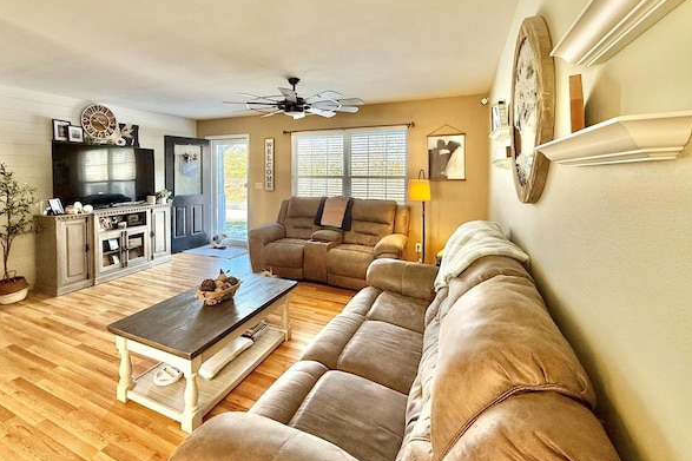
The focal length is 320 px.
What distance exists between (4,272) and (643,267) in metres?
5.39

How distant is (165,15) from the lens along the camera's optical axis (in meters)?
2.06

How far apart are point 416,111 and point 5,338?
505 cm

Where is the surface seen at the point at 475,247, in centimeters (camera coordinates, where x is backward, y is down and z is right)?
(-176, 9, 70)

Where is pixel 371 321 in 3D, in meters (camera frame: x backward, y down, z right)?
(-2.06, 0.58, 0.16)

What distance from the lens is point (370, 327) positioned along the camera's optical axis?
1.96 meters

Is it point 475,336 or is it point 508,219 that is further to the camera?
point 508,219

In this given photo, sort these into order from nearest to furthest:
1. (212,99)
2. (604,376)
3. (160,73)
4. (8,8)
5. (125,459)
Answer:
(604,376) < (125,459) < (8,8) < (160,73) < (212,99)

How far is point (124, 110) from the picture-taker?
477 centimetres

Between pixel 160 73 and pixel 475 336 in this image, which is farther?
pixel 160 73

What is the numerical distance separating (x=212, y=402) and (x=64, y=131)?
4.21m

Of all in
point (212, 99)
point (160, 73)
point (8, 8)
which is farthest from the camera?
point (212, 99)

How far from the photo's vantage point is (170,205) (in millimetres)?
5216

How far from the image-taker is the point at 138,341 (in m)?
1.79

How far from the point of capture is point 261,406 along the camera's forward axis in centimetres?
127

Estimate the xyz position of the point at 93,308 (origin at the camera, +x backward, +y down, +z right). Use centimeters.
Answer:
(-327, 81, -264)

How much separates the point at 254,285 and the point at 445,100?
11.6ft

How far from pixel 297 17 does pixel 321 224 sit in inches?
114

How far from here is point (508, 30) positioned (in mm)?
2373

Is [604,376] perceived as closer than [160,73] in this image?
Yes

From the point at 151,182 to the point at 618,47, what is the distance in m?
5.59

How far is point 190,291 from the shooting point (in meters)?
2.49

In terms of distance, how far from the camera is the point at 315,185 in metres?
5.32
